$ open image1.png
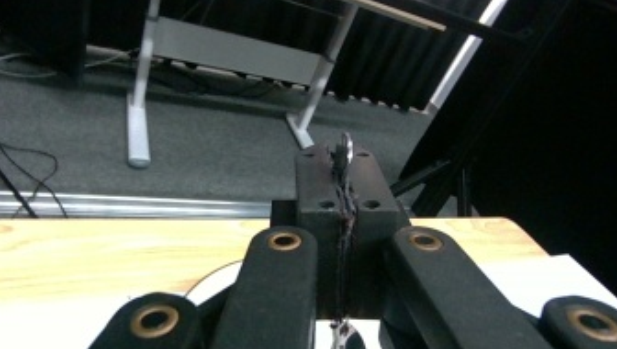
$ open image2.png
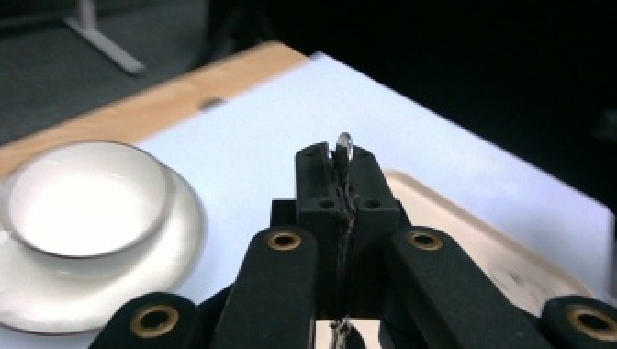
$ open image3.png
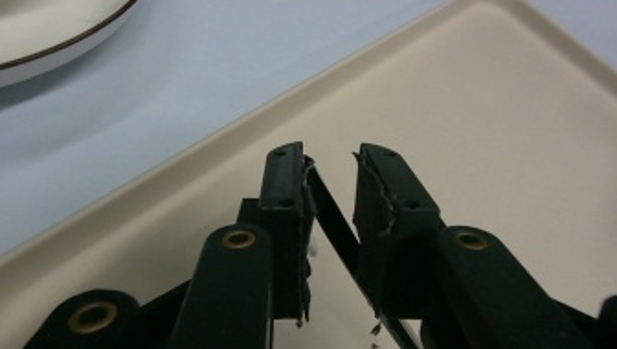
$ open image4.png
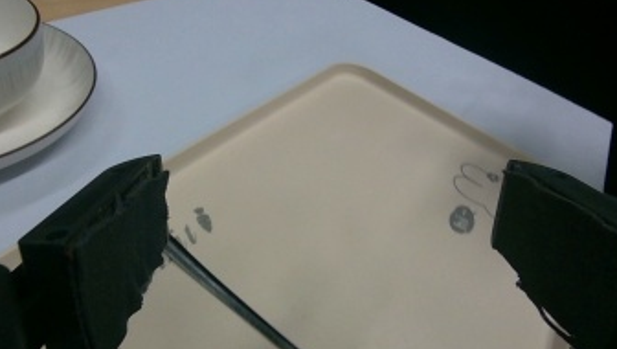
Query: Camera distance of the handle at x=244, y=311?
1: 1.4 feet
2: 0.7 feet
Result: 2
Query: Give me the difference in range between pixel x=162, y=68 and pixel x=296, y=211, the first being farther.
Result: 0.3 feet
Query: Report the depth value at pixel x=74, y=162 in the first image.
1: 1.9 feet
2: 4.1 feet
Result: 2
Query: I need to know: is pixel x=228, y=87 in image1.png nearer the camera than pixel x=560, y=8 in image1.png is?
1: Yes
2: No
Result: 2
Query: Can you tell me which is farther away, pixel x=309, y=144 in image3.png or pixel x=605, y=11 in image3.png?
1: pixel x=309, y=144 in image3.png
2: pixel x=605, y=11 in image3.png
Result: 2
